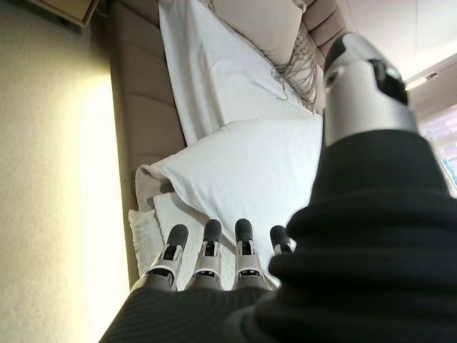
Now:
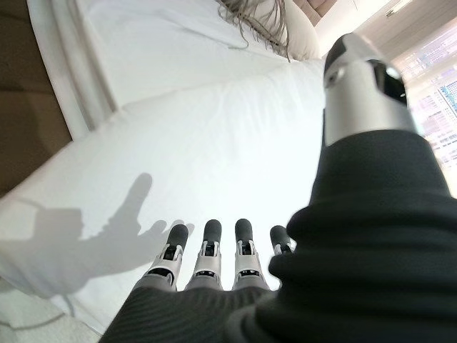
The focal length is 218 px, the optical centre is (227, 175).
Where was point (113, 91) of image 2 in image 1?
[221, 113]
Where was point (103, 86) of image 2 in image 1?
[215, 109]
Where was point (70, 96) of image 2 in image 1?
[187, 110]
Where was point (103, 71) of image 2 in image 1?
[217, 101]
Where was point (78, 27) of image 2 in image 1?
[203, 73]
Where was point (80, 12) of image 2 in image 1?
[206, 65]
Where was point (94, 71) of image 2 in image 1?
[210, 99]
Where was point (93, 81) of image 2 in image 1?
[208, 105]
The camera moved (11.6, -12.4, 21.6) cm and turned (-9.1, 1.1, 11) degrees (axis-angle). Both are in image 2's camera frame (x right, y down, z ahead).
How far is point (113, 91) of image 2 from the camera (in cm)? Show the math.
Same point in image 1: (221, 113)
Lens distortion: small
With the camera's turn undone = (221, 113) rotated by (9.1, -1.1, -11) degrees = (200, 76)
Parallax in x = 200 - 113 = 87 px
Pixels from centre = 200 - 227 = -27 px
Depth = (focal length * move right - pixels from centre * move ahead) / parallax = (218 * 11.6 - (-27) * 21.6) / 87 = (2528.8 - (-583.2)) / 87 = 3112 / 87 = 35.8 cm
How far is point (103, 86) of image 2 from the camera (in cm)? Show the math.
Same point in image 1: (215, 109)
Lens distortion: small
With the camera's turn undone = (215, 109) rotated by (9.1, -1.1, -11) degrees = (193, 73)
Parallax in x = 193 - 103 = 90 px
Pixels from centre = 193 - 227 = -34 px
Depth = (focal length * move right - pixels from centre * move ahead) / parallax = (218 * 11.6 - (-34) * 21.6) / 90 = (2528.8 - (-734.4)) / 90 = 3263.2 / 90 = 36.3 cm
